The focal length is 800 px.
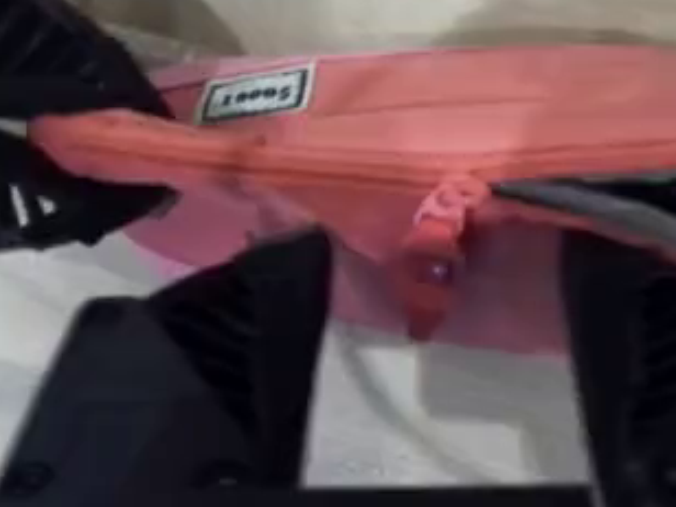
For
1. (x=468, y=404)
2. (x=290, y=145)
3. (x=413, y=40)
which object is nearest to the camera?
(x=290, y=145)

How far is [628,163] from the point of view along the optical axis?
0.196m

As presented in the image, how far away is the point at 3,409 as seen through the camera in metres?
0.345

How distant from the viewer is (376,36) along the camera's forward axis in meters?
0.274

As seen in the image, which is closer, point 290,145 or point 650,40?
point 290,145

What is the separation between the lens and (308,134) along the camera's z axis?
0.215 m

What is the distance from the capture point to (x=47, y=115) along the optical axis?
0.219 m

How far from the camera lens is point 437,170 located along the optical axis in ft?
0.669

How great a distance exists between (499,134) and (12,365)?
0.750ft

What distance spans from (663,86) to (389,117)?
0.072 meters

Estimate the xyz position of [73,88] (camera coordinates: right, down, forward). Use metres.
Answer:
(-0.069, -0.044, 0.219)

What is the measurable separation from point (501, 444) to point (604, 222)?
0.120 metres

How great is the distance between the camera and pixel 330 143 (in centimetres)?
21.1

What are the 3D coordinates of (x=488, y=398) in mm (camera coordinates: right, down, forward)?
(55, 52, 290)

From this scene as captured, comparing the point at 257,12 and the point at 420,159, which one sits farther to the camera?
the point at 257,12

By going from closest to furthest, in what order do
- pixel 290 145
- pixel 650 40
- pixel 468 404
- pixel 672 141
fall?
pixel 672 141 < pixel 290 145 < pixel 650 40 < pixel 468 404

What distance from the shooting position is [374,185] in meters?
0.208

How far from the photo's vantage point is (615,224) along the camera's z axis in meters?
0.200

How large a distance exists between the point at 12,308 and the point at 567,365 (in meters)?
0.214

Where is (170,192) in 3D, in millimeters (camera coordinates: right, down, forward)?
(-47, -18, 238)

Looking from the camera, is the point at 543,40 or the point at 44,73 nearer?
the point at 44,73

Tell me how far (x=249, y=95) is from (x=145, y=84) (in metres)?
0.031

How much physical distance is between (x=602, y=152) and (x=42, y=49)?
147 millimetres
